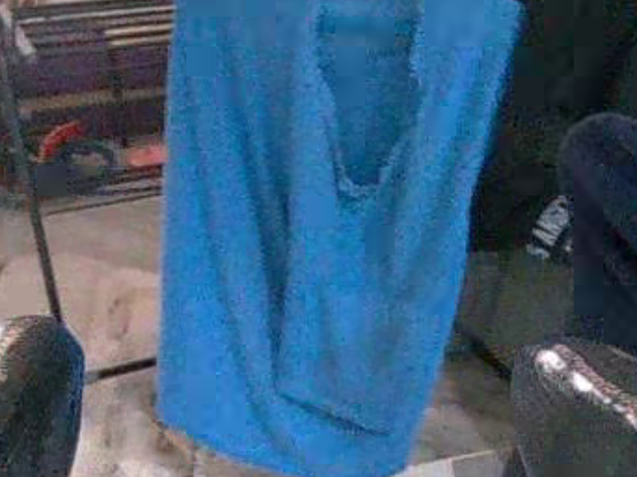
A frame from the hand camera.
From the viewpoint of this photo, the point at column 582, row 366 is 9.1 cm away.
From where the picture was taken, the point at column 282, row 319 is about 88.5 cm away.
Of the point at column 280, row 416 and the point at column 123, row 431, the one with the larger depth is the point at column 123, row 431.
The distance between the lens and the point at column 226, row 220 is 86.5 cm.
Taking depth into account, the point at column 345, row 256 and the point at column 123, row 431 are 51.5 cm apart.
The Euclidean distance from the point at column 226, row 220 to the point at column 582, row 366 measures 78.6 cm.
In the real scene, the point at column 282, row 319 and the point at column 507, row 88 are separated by 35.0 cm, point to point.
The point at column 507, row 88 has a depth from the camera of 81.0 cm.
